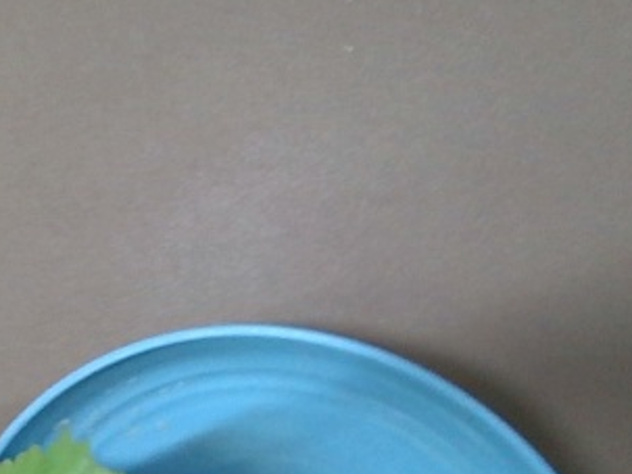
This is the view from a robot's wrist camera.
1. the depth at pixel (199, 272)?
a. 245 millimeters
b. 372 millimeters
a. 245 millimeters
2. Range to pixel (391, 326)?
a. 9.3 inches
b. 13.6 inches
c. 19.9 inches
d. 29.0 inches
a. 9.3 inches
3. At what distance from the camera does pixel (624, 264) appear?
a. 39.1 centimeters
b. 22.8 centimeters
b. 22.8 centimeters
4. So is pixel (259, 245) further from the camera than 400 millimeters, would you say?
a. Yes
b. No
b. No
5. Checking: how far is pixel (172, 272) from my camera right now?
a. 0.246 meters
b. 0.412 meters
a. 0.246 meters
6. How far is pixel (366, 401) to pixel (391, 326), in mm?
25 millimeters
